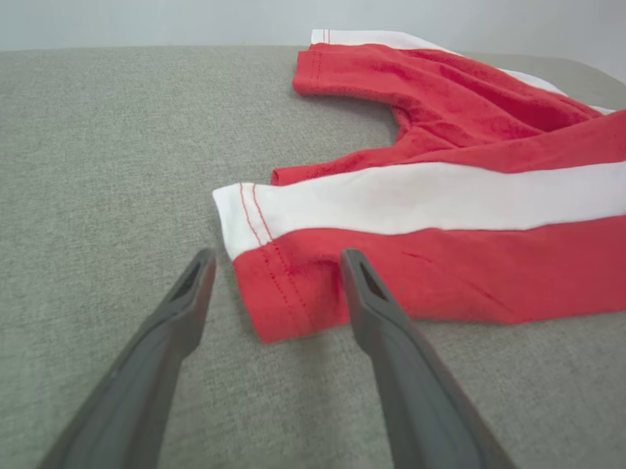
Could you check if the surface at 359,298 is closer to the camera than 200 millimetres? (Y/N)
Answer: Y
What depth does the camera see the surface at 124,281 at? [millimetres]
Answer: Approximately 111 millimetres
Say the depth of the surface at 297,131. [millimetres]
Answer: Approximately 189 millimetres
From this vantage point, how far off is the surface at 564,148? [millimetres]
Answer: Approximately 199 millimetres
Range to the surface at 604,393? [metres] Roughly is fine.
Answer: Approximately 0.14 metres
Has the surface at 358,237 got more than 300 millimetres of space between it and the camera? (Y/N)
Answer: N
